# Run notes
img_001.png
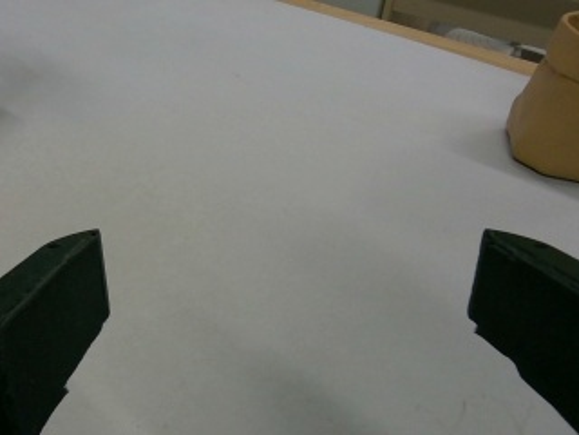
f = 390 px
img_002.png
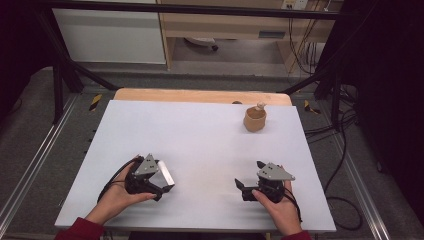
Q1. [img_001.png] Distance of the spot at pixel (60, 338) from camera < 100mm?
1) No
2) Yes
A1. 2

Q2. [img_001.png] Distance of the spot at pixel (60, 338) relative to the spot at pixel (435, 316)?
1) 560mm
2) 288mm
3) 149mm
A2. 3

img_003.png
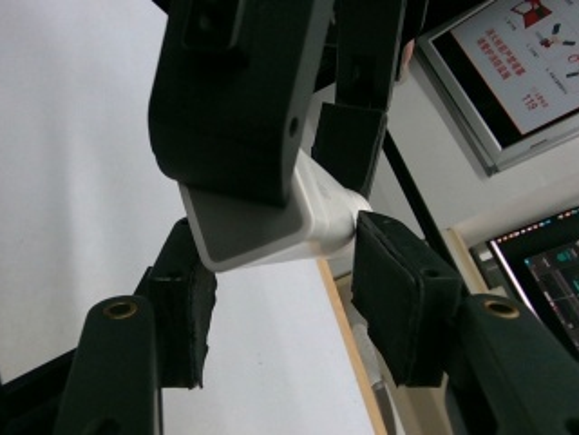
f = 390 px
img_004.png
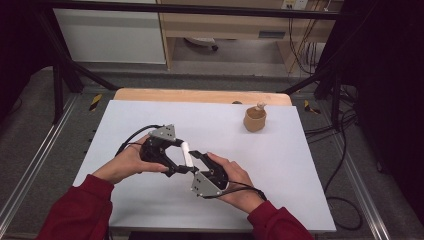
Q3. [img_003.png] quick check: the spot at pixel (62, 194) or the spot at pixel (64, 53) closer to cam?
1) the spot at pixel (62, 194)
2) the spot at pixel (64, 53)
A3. 1

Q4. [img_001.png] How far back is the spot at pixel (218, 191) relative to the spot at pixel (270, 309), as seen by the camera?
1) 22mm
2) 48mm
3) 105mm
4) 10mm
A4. 2

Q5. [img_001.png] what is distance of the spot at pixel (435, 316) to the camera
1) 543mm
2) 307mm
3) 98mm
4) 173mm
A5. 4

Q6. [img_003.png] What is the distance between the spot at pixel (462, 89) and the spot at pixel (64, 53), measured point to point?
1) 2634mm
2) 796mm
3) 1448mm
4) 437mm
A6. 3

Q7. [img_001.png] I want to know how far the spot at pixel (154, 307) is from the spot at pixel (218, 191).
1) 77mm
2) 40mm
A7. 1

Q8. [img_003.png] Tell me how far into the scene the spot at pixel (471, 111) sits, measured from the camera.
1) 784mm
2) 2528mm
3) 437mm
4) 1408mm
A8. 4

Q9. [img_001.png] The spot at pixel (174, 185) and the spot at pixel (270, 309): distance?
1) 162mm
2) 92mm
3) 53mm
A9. 2

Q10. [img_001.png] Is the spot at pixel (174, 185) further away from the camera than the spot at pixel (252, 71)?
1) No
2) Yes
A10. 1

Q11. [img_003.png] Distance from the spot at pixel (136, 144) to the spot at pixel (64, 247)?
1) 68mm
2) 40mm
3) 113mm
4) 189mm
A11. 3

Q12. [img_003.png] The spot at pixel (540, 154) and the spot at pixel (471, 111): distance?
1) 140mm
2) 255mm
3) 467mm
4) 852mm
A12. 2

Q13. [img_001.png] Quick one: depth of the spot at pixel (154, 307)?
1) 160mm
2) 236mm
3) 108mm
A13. 1

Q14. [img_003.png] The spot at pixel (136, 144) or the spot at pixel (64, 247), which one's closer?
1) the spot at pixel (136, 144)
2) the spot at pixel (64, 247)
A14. 2

